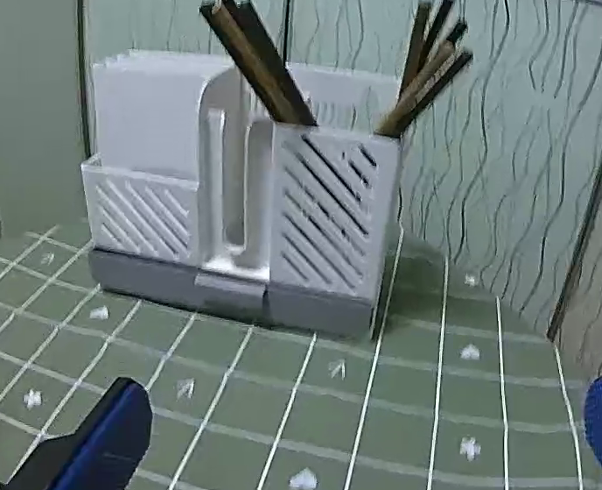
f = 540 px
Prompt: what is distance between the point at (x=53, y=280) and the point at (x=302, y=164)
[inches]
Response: 10.2 in

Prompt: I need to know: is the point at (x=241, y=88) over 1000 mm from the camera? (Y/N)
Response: N

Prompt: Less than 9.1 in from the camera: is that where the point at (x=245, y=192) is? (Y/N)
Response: N

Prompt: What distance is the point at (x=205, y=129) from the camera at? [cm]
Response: 35.5 cm

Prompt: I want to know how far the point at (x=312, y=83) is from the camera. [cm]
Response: 39.5 cm

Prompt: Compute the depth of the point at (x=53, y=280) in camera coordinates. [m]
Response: 0.447 m

